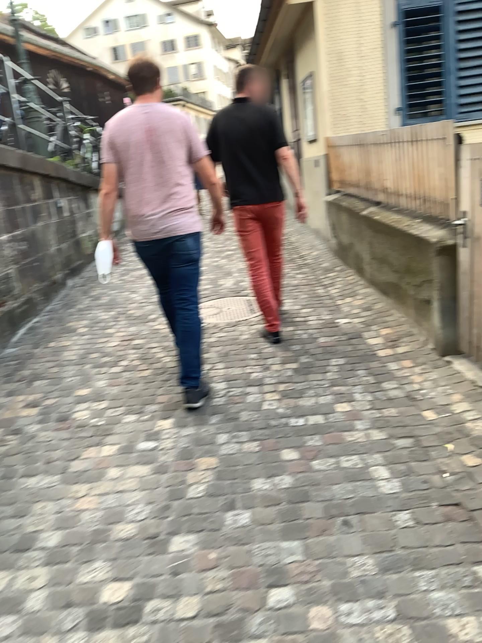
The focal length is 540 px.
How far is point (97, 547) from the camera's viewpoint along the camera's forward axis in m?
2.00

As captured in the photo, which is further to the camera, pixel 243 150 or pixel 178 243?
pixel 243 150

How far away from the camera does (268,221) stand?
3680 millimetres

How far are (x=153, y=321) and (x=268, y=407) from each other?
1829 mm

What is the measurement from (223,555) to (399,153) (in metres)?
2.86

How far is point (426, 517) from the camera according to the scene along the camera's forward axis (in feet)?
6.55

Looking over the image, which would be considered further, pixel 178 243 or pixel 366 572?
pixel 178 243

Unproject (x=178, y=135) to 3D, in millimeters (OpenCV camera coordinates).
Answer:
(-329, -949, 2770)

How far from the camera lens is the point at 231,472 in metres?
2.38

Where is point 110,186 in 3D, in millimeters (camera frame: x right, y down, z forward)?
(-706, -717, 2881)

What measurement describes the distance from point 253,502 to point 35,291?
3446 mm

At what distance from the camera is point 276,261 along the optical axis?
382 centimetres

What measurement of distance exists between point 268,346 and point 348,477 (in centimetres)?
154

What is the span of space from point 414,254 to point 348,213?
157 cm

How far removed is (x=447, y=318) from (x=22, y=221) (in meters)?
3.65

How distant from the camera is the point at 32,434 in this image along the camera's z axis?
9.36ft

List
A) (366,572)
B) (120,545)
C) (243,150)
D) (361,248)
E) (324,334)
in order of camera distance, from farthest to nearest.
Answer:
(361,248)
(324,334)
(243,150)
(120,545)
(366,572)

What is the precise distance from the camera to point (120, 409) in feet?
9.97

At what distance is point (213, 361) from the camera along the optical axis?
11.6 ft

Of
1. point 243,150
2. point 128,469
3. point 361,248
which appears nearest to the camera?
point 128,469

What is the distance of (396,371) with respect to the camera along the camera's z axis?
3.16 m

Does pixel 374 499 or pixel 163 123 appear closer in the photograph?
pixel 374 499

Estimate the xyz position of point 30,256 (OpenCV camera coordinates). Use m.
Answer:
(-1.91, -0.57, 4.85)
